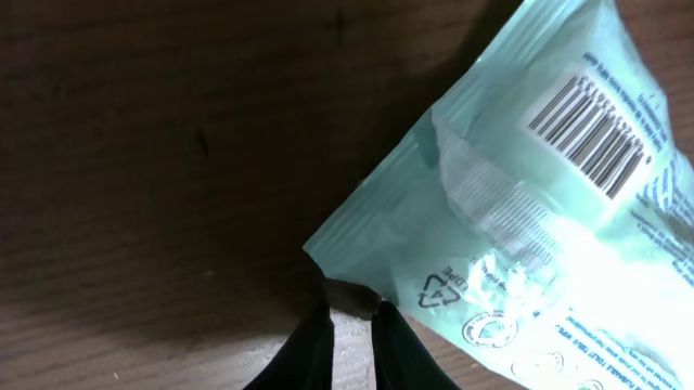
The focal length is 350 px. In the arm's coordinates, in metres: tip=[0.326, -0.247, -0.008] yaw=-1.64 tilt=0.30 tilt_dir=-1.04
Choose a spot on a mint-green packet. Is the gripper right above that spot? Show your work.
Mint-green packet: pixel (514, 223)
Going straight down, the gripper lands at: (344, 316)
Offset right in the picture ≈ 0.026 m
Offset up in the picture ≈ 0.036 m
Picture right, in the arm's axes = (cos(yaw), sin(yaw)) = (cos(-1.64), sin(-1.64)) = (-0.069, -0.998)
Picture up, in the arm's axes = (-sin(yaw), cos(yaw)) = (0.998, -0.069)
Move = offset right * picture right + offset up * picture up = 0.026 * (-0.069, -0.998) + 0.036 * (0.998, -0.069) = (0.034, -0.028) m
Goal = tip + move = (0.326, -0.247) + (0.034, -0.028) = (0.360, -0.275) m
Length of the move = sqrt(0.034^2 + (-0.028)^2) = 0.044 m
Lined up (within 0.02 m)? 0.044 >= 0.02, so no
